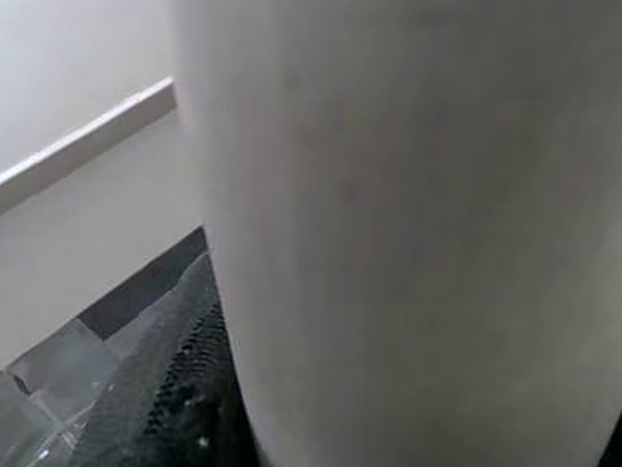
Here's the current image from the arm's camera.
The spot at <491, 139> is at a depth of 4.3 centimetres.
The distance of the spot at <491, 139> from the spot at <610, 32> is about 1.0 centimetres.
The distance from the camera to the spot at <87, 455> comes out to 6.0 centimetres.
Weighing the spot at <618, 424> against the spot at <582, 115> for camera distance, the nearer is the spot at <582, 115>.
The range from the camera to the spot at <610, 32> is 3.8 centimetres.
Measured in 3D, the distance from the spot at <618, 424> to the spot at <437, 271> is 2.7 centimetres.
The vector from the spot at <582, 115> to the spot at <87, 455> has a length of 5.0 centimetres.
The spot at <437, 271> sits 5.0 centimetres from the camera.
